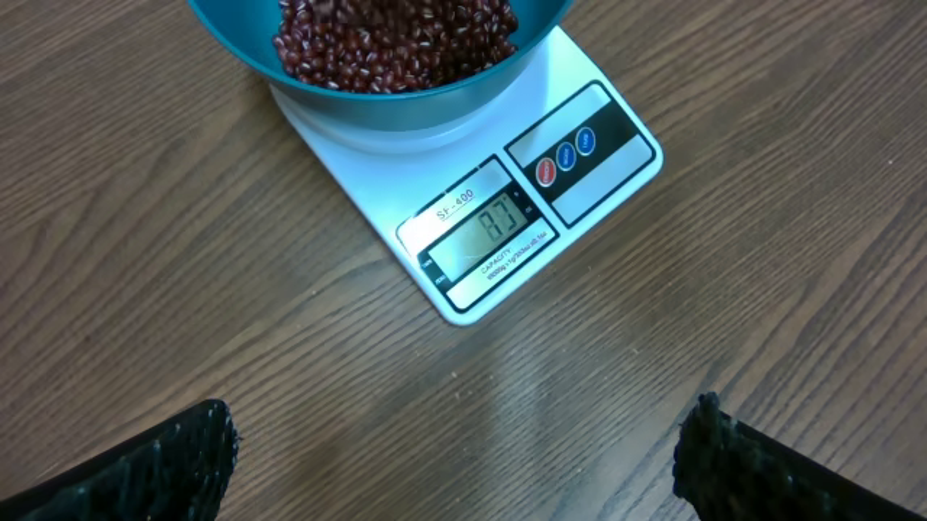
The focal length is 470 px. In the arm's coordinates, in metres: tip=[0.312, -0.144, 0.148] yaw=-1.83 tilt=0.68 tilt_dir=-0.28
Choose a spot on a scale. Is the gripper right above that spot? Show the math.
Scale: at (378, 172)
Going straight down, the gripper lands at: (459, 390)
Offset right in the picture ≈ -0.044 m
Offset up in the picture ≈ 0.110 m
Picture right, in the arm's axes = (cos(yaw), sin(yaw)) = (cos(-1.83), sin(-1.83)) = (-0.256, -0.967)
Picture up, in the arm's axes = (-sin(yaw), cos(yaw)) = (0.967, -0.256)
Move = offset right × picture right + offset up × picture up = -0.044 × (-0.256, -0.967) + 0.110 × (0.967, -0.256) = (0.118, 0.014) m
Goal = tip + move = (0.312, -0.144) + (0.118, 0.014) = (0.430, -0.130) m
Distance to move = √(0.118² + 0.014²) = 0.119 m
Lined up (within 0.02 m)? 0.119 ≥ 0.02, so no
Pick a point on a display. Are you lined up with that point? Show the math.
Display: at (487, 236)
Going straight down, the gripper lands at: (459, 390)
Offset right in the picture ≈ 0.013 m
Offset up in the picture ≈ 0.078 m
Picture right, in the arm's axes = (cos(yaw), sin(yaw)) = (cos(-1.83), sin(-1.83)) = (-0.256, -0.967)
Picture up, in the arm's axes = (-sin(yaw), cos(yaw)) = (0.967, -0.256)
Move = offset right × picture right + offset up × picture up = 0.013 × (-0.256, -0.967) + 0.078 × (0.967, -0.256) = (0.072, -0.033) m
Goal = tip + move = (0.312, -0.144) + (0.072, -0.033) = (0.384, -0.177) m
Distance to move = √(0.072² + (-0.033)²) = 0.079 m
Lined up (within 0.02 m)? 0.079 ≥ 0.02, so no
